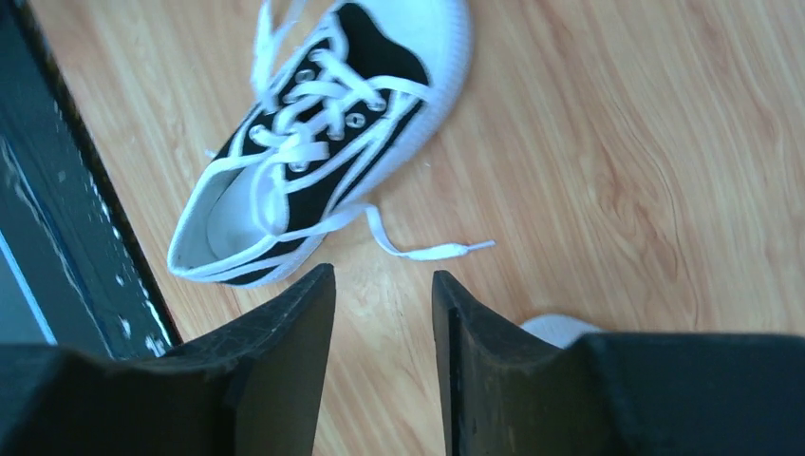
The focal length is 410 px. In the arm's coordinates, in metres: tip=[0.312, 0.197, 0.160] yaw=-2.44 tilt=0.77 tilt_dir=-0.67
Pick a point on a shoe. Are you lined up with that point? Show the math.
Shoe: pixel (353, 104)
Going straight down, the gripper lands at: (432, 225)
Error right in the image ≈ -0.040 m
Error up in the image ≈ 0.077 m
Image right, in the arm's axes = (cos(yaw), sin(yaw)) = (cos(-2.44), sin(-2.44)) = (-0.764, -0.645)
Image up, in the arm's axes = (-sin(yaw), cos(yaw)) = (0.645, -0.764)
Move = error right × image right + error up × image up = -0.040 × (-0.764, -0.645) + 0.077 × (0.645, -0.764) = (0.080, -0.033) m
Goal = tip + move = (0.312, 0.197) + (0.080, -0.033) = (0.392, 0.164) m
Length of the move = √(0.080² + (-0.033)²) = 0.087 m
Lined up (within 0.02 m)? 0.087 ≥ 0.02, so no
